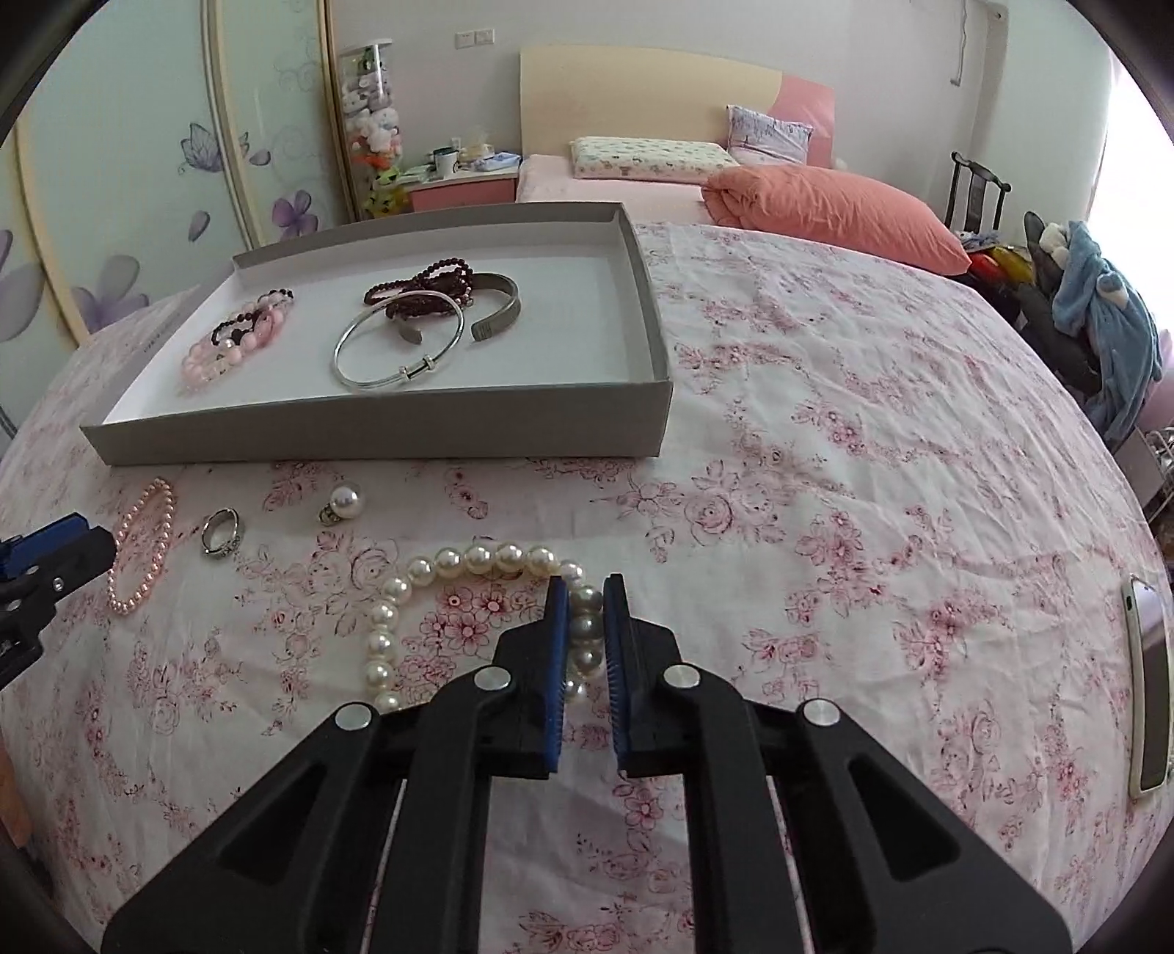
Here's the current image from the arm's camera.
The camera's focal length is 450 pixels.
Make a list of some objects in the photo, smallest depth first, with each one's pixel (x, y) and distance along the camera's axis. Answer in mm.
pearl earring: [346, 501]; 140 mm
gray shallow box: [582, 370]; 194 mm
pink bead bracelet: [252, 329]; 219 mm
coral pink blanket: [847, 210]; 824 mm
patterned pillow: [594, 157]; 1370 mm
patterned pillow: [756, 138]; 1480 mm
pink nightstand: [464, 188]; 1522 mm

